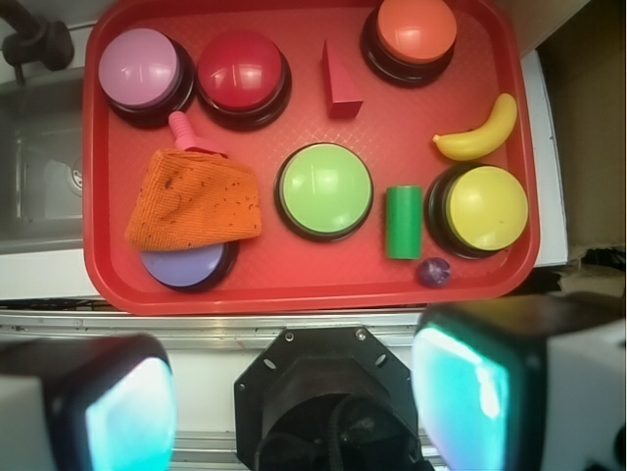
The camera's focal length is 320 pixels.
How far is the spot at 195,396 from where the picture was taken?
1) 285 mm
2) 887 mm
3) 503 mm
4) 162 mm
1

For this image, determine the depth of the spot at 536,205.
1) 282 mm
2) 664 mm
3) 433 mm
1

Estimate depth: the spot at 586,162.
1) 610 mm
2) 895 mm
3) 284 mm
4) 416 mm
3

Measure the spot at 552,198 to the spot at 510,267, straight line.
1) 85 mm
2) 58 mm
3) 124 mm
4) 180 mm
1

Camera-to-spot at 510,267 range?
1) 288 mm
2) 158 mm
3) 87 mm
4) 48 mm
1

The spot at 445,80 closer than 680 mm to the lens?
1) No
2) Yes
2

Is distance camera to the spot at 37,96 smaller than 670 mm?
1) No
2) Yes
2

